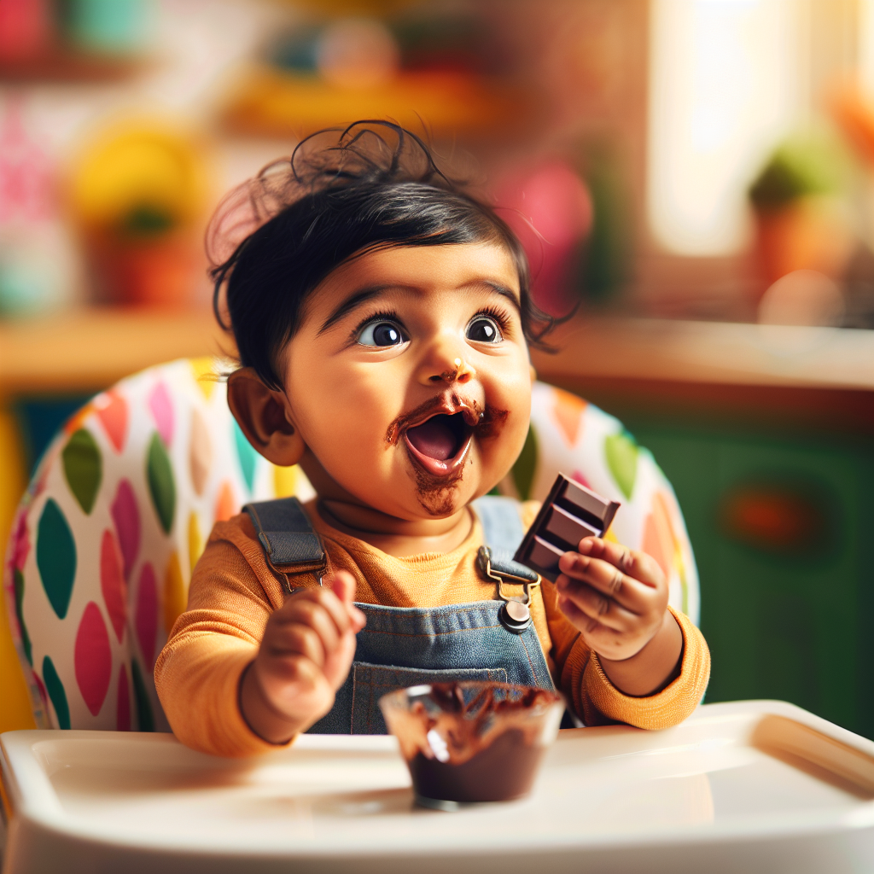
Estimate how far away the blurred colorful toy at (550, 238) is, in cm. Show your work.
Edges: (516, 169), (574, 304)
Physical size ≈ 27.1 cm
Size in pixels = sqrt((574 - 516)^2 + (304 - 169)^2) = 147 px
Focal length ≈ 1070 px
Depth = focal length * physical size / size in pixels = 1070 * 27.1 / 147 = 197.3 cm
